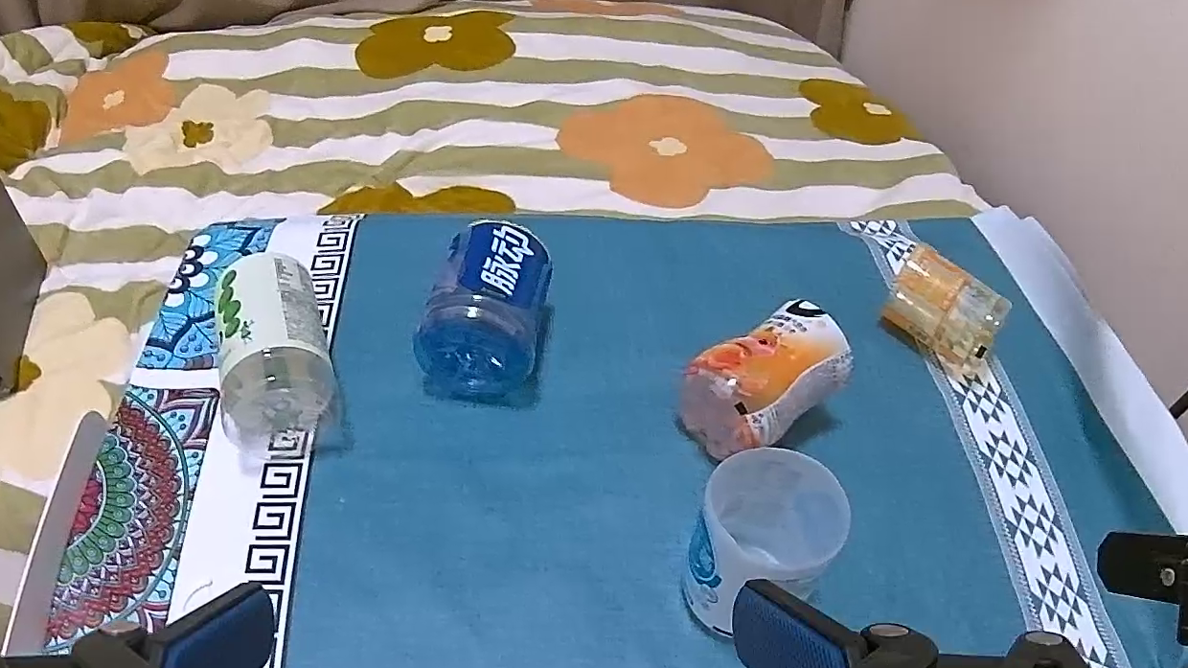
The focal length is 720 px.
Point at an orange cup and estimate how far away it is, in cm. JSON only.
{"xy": [765, 376], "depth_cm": 33.4}
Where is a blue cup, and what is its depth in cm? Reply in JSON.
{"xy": [487, 312], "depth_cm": 35.9}
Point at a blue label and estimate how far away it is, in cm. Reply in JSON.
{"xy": [508, 263], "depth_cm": 37.8}
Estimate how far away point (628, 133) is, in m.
0.884
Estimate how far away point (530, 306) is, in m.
0.377
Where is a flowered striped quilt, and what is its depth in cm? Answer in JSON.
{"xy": [421, 114], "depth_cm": 92.1}
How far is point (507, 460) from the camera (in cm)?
37.1
